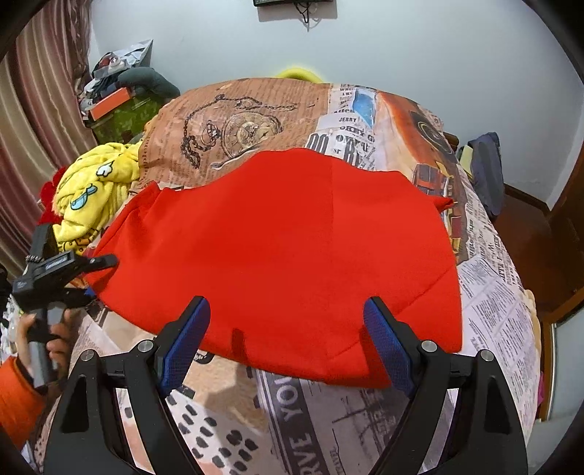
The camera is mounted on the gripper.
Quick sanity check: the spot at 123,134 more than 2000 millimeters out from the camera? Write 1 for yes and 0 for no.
0
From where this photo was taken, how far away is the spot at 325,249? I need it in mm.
Estimated at 188 millimeters.
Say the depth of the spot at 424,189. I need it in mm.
It's about 313 millimeters away.
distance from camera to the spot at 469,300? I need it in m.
Roughly 0.163 meters.
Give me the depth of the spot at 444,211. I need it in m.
0.285 meters or so.
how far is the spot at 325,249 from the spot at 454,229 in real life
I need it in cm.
Straight line: 22.9 centimeters.
